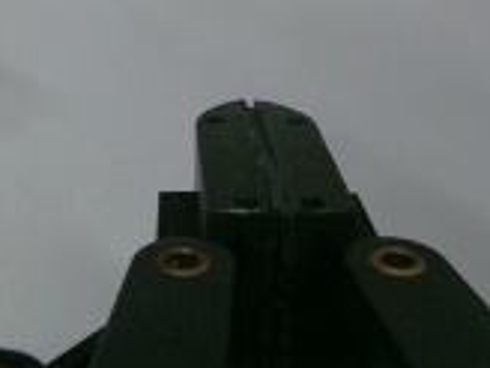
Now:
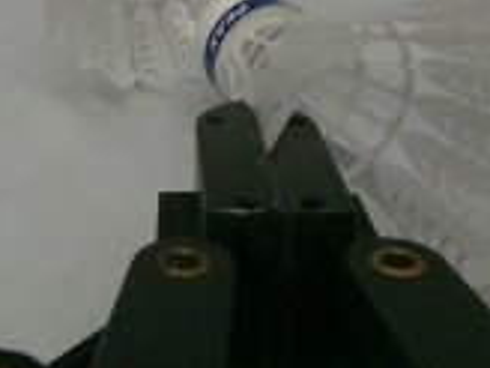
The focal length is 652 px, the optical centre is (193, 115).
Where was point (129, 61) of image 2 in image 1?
out of view
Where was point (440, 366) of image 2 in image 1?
on the gripper
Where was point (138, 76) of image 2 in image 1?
out of view
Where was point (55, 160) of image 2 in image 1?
out of view
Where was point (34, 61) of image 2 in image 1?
out of view
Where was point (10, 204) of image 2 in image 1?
out of view
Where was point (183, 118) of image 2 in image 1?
out of view
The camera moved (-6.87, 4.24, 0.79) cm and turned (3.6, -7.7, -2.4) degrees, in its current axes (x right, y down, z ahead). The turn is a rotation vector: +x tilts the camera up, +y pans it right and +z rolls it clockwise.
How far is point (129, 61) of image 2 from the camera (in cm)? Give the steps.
Match in image 1: out of view, so can't triangulate
Depth by eye ≈ 17.3 cm
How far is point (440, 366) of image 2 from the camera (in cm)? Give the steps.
Match in image 1: it moves with the camera, so can't triangulate
Depth by eye ≈ 5.5 cm
